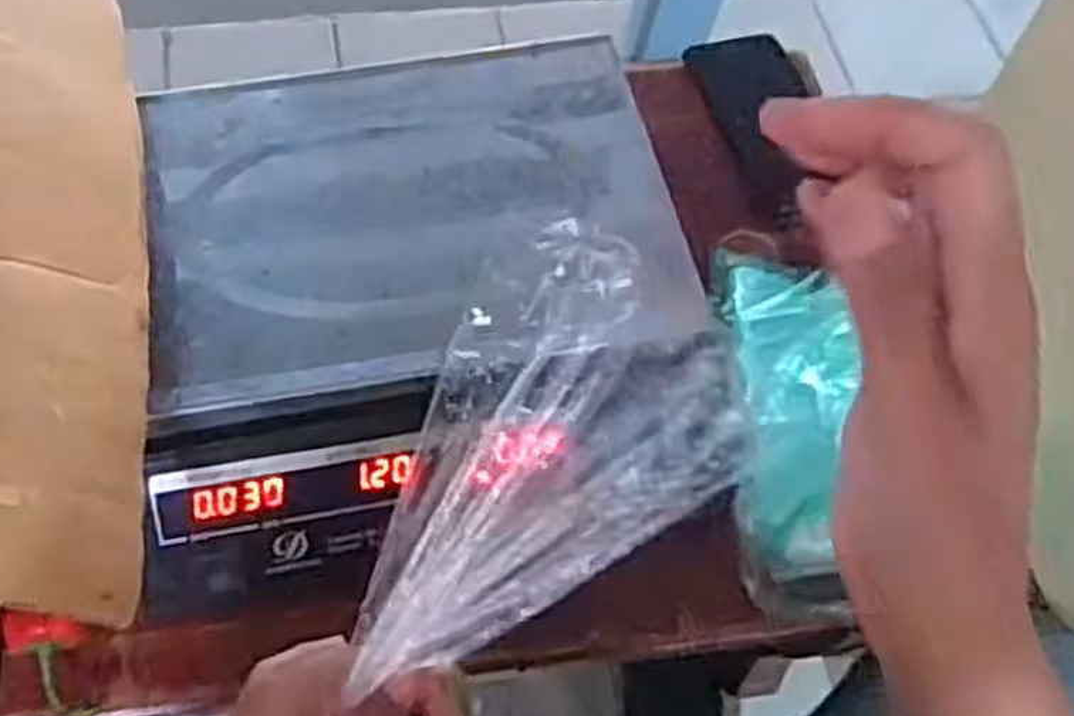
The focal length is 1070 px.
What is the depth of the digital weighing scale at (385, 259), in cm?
64.7
